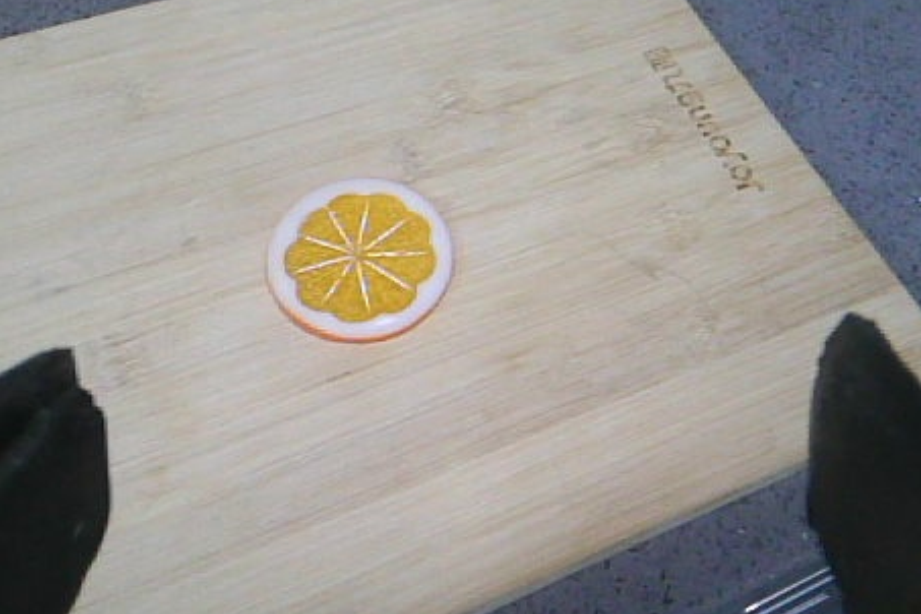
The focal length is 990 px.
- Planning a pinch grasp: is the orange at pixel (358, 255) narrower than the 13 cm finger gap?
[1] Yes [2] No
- [1]
